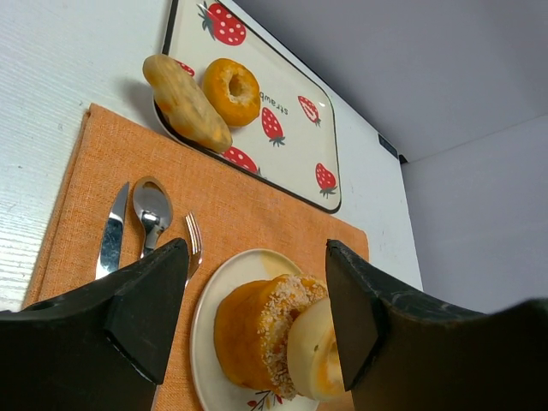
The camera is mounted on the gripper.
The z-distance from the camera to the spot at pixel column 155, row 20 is 40.9 cm.
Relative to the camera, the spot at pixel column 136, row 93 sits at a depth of 35.7 cm.
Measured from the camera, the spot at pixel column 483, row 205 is 79.8 cm away.
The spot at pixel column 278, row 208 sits 45.3 cm from the camera.
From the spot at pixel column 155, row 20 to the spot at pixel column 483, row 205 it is 79.3 cm.
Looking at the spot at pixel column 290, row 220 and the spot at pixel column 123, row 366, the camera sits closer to the spot at pixel column 123, row 366.
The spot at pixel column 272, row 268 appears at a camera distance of 41.7 cm.
